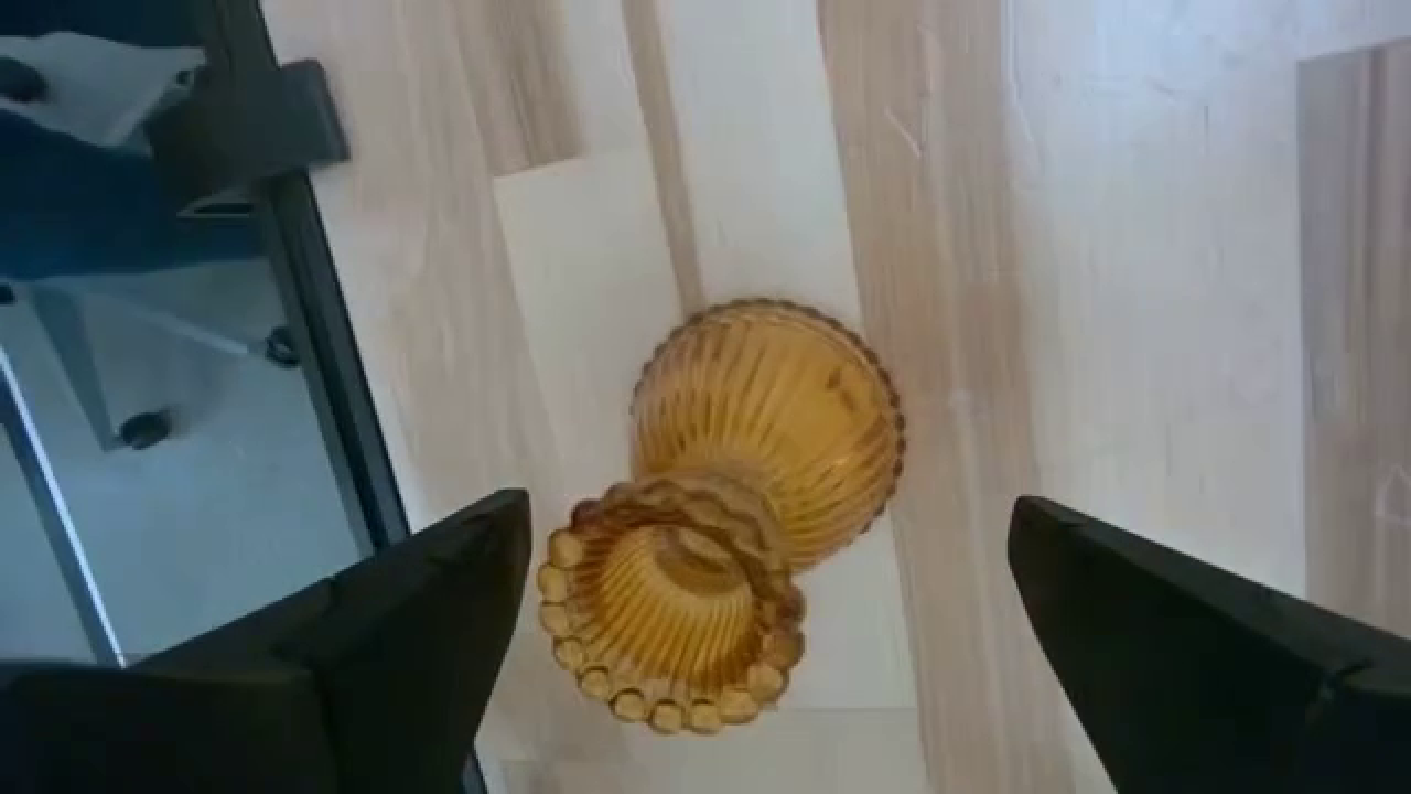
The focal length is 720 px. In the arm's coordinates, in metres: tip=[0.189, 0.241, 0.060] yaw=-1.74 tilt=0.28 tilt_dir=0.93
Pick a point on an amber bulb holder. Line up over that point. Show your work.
Amber bulb holder: at (766, 409)
Spot straight below the gripper: (798, 461)
Offset right in the picture ≈ -0.007 m
Offset up in the picture ≈ 0.008 m
Picture right, in the arm's axes = (cos(yaw), sin(yaw)) = (cos(-1.74), sin(-1.74)) = (-0.168, -0.986)
Picture up, in the arm's axes = (-sin(yaw), cos(yaw)) = (0.986, -0.168)
Move = offset right · picture right + offset up · picture up = -0.007 · (-0.168, -0.986) + 0.008 · (0.986, -0.168) = (0.009, 0.006) m
New position = tip + move = (0.189, 0.241) + (0.009, 0.006) = (0.198, 0.247) m
Distance to move = √(0.009² + 0.006²) = 0.011 m
Lined up before moving (within 0.02 m)? 0.011 < 0.02, so yes
